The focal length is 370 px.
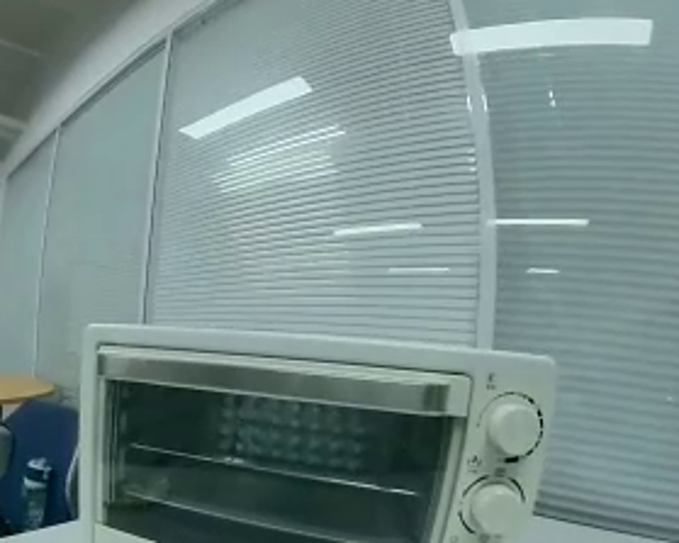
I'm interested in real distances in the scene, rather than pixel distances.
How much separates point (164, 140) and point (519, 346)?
131.2 cm

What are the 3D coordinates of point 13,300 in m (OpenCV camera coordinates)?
(-2.108, 0.060, 1.820)

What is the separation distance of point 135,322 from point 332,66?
1045 millimetres

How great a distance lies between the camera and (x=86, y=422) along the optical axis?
26.8 cm

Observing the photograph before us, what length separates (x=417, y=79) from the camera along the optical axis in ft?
3.084

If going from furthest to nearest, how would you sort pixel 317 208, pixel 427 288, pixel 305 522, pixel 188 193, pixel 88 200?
pixel 88 200, pixel 188 193, pixel 317 208, pixel 427 288, pixel 305 522

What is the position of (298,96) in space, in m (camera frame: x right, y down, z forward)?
(-0.092, -0.502, 1.080)

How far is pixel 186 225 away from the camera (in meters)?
1.167

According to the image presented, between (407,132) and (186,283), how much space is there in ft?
2.473

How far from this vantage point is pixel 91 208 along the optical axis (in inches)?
58.80

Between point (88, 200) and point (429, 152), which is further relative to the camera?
point (88, 200)

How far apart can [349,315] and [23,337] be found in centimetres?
207.9

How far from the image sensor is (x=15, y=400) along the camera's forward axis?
0.949 metres

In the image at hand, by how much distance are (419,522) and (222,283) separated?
2.919 feet

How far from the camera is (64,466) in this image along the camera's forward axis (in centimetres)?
60.1

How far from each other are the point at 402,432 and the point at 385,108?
845 mm

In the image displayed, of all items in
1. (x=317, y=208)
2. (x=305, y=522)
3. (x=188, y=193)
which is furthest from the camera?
(x=188, y=193)

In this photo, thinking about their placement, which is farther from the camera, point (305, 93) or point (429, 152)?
point (305, 93)

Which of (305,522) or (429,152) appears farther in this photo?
(429,152)

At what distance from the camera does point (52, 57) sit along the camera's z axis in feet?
7.298

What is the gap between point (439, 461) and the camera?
0.282 metres

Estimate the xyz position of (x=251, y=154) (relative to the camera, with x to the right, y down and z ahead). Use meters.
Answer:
(-0.241, -0.353, 1.107)

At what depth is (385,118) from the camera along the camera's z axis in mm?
951
